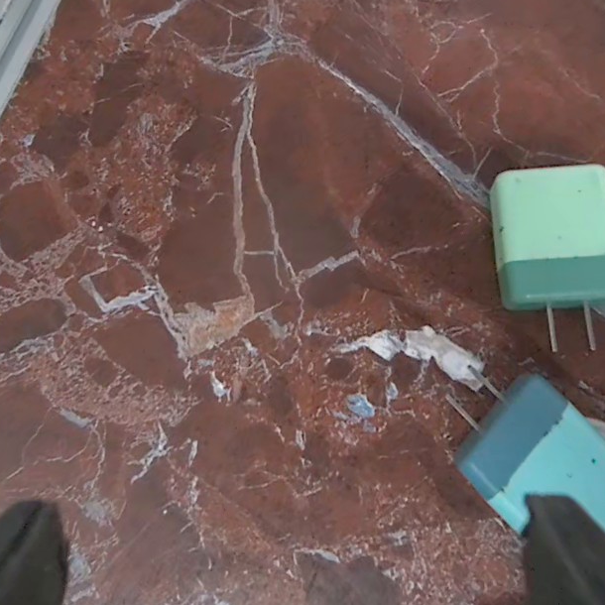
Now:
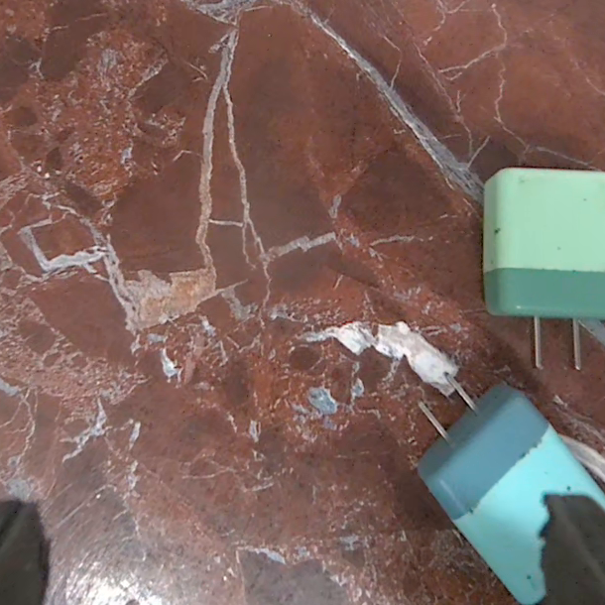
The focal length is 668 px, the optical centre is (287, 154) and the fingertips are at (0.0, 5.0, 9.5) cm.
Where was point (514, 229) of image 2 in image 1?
[515, 225]
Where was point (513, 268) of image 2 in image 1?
[518, 261]
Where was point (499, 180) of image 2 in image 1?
[498, 183]
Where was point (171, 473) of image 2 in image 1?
[228, 485]
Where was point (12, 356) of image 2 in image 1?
[81, 391]
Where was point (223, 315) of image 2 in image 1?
[263, 336]
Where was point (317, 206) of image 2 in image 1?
[340, 229]
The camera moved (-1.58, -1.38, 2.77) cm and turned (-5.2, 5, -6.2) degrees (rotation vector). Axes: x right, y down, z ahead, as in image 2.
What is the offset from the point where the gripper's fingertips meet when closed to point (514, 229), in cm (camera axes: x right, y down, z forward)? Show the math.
In image 1: (515, 225)
Lens distortion: small
Corrected for the turn = (515, 225) rotated by (5.2, -5, 6.2) degrees = (445, 183)
Disparity in x = 445 - 514 = -69 px
Pixels from centre = 445 - 287 = 158 px
Depth = (focal length * move right - pixels from centre * move ahead) / disparity = (668 * (-1.58) - 158 * 2.77) / (-69) = (-1055.44 - 437.66) / (-69) = -1493.1 / (-69) = 21.6 cm
Right of the camera = (x - centre x) * depth / focal length = (514 - 287) * 21.6 / 668 = 7.3 cm
Down from the camera = (y - centre y) * depth / focal length = (229 - 154) * 21.6 / 668 = 2.4 cm
Offset = (right, down, depth) - fingertips = (7.3, 2.4, 21.6) - (0.0, 5.0, 9.5) = (7.3, -2.6, 12.1) cm
Is that point where the fingertips would close? no
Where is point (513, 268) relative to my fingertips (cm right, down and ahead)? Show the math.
In image 1: (518, 261)
Lens distortion: small
Corrected for the turn = (518, 261) rotated by (5.2, -5, 6.2) degrees = (443, 218)
Disparity in x = 443 - 513 = -70 px
Pixels from centre = 443 - 287 = 156 px
Depth = (focal length * move right - pixels from centre * move ahead) / disparity = (668 * (-1.58) - 156 * 2.77) / (-70) = (-1055.44 - 432.12) / (-70) = -1487.56 / (-70) = 21.3 cm
Right of the camera ≈ 7.2 cm
Down from the camera ≈ 3.4 cm
Offset = (right, down, depth) - fingertips = (7.2, 3.4, 21.3) - (0.0, 5.0, 9.5) = (7.2, -1.6, 11.8) cm
Is that point where the fingertips would close? no
